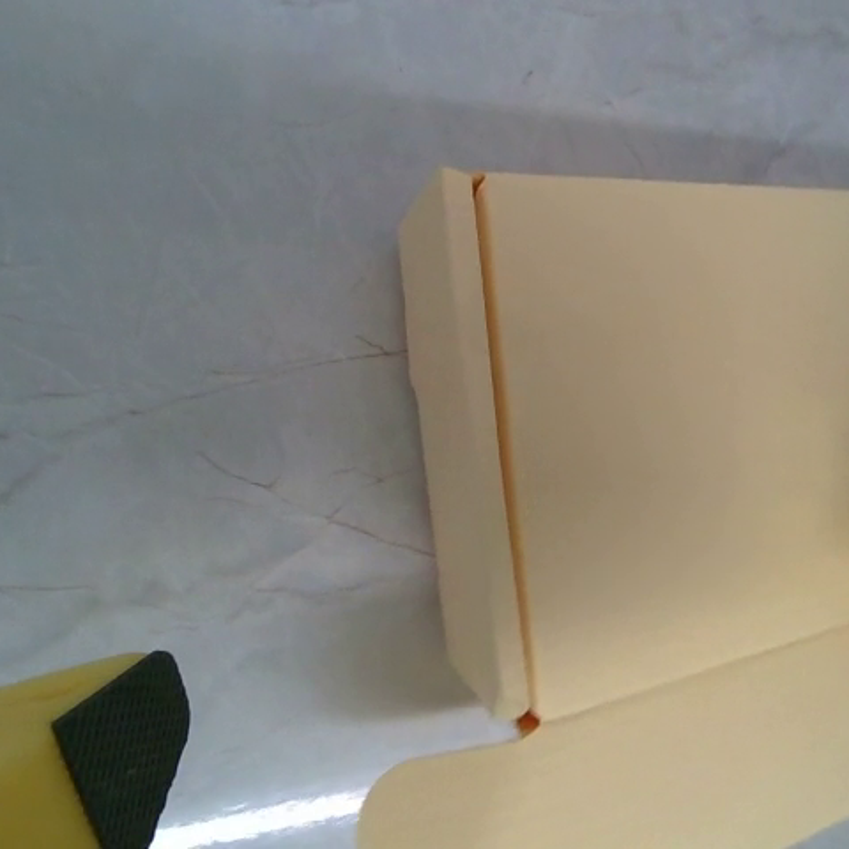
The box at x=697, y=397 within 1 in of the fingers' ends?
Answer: No.
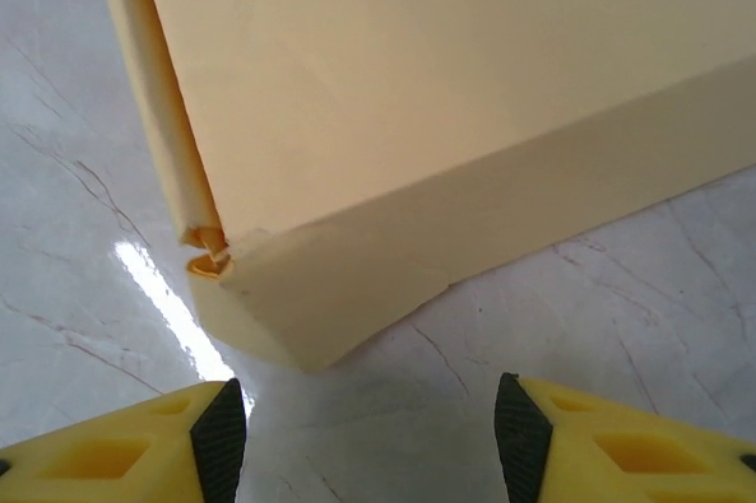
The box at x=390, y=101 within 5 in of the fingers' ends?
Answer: Yes.
